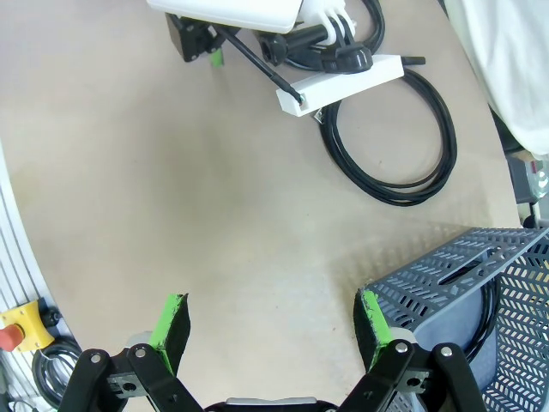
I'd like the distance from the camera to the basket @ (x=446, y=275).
25.5 centimetres
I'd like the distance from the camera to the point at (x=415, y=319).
21.3 centimetres
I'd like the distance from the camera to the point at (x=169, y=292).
29.4 centimetres
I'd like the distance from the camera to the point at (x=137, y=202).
28.5 centimetres
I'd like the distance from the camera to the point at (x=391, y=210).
32.3 centimetres
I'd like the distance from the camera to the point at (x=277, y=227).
30.6 centimetres
